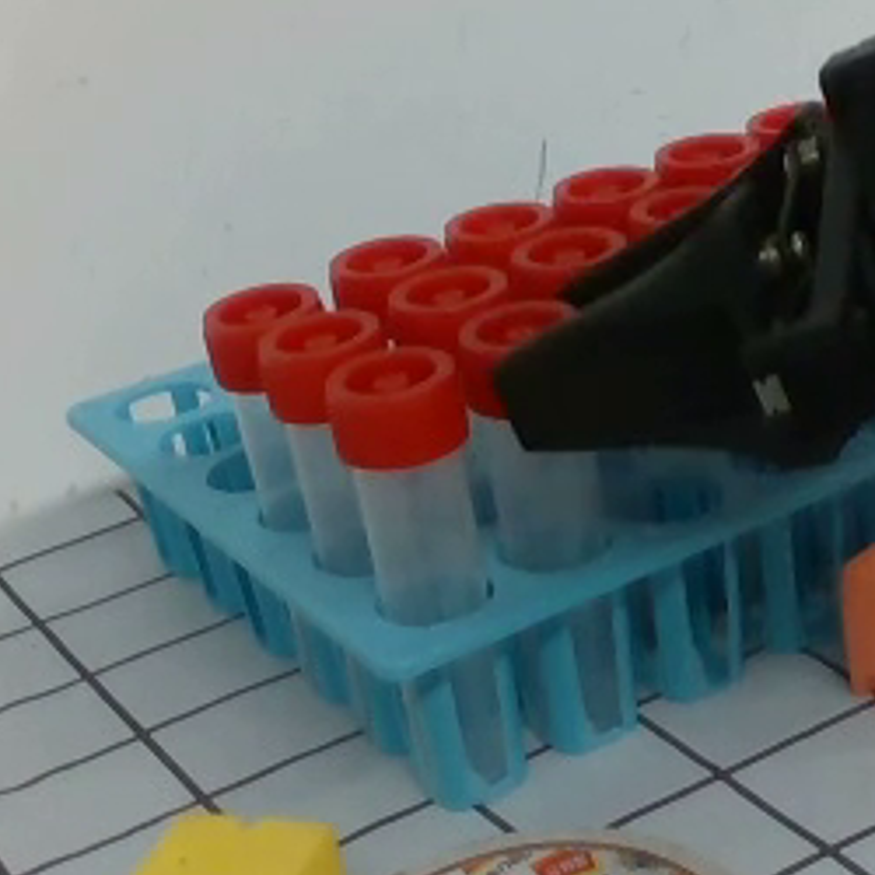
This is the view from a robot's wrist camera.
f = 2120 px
- From what you can see on screen, is the red cap located at [393, 400] up or down from the blue rack located at [726, 575]?
(A) down
(B) up
- B
- Does the blue rack located at [726, 575] need to move down or up in the image so that it reaches the test tube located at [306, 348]?
(A) up
(B) down
- A
- Taking the blue rack located at [726, 575] as the fixed target, in which direction, right or left, must the test tube travel within the frame?
(A) left
(B) right
- B
- hey, in this photo is the blue rack located at [726, 575] on the left or right side of the red cap located at [393, 400]?
(A) right
(B) left
- A
- Would the red cap located at [393, 400] turn out narrow enough for fingers spreading to 0.014m?
(A) Yes
(B) No
- B
